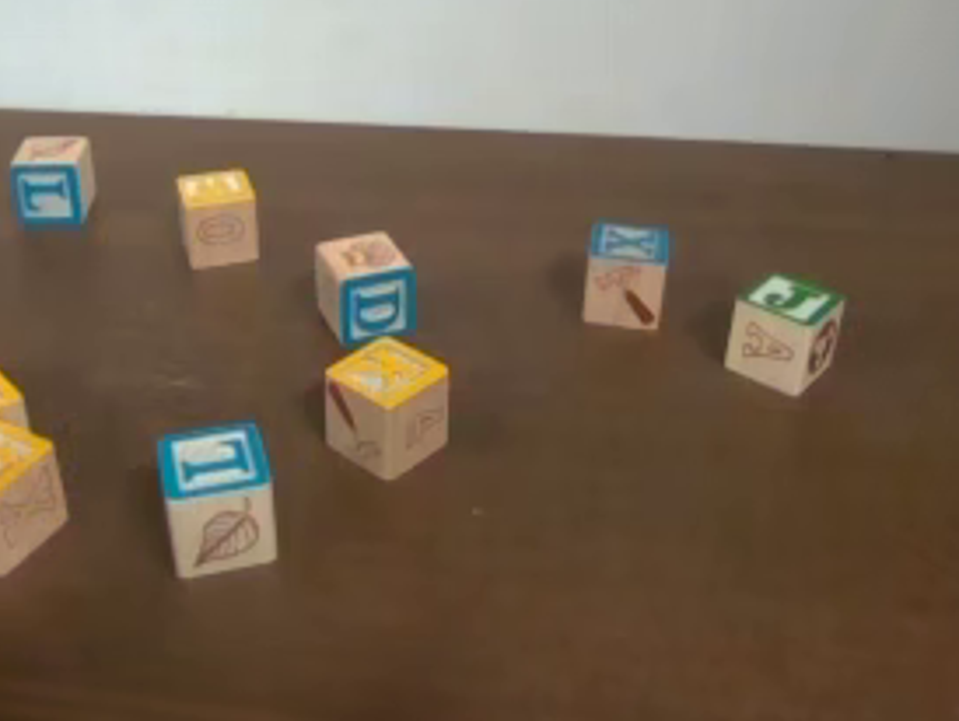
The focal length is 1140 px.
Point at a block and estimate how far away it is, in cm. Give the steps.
Pixel: (390, 379)
Endpoints: (385, 341), (385, 477)
Size in the image = 477 - 341 = 136 px
Actual size: about 4.5 cm
Depth = focal length * actual size / size in the image = 1140 * 4.5 / 136 = 37.7 cm
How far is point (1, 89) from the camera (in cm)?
64.2
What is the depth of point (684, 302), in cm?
46.9
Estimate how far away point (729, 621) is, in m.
0.320
